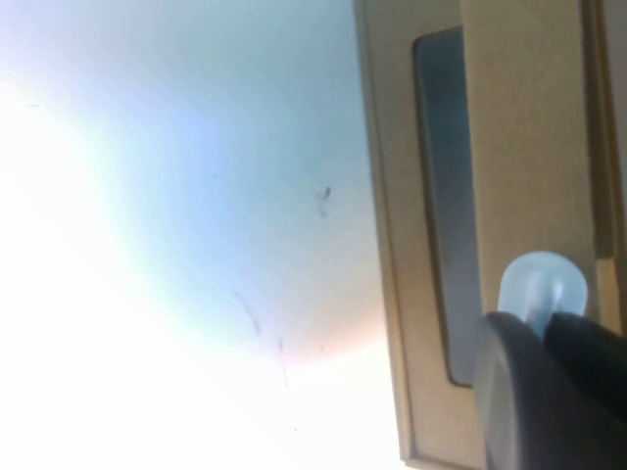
### Give the depth of the spot at (523, 339) relative to the camera. Report lengths in meters.
0.098 m

### Give an estimate of the distance between the spot at (617, 425) and the spot at (623, 365). Report lengths in meters.
0.029 m

### Of the spot at (623, 365) and the spot at (541, 421), which is a longer way from the camera?
The spot at (623, 365)

### How far away does the spot at (575, 388) sit from the point where this was shot in meters?
0.081 m

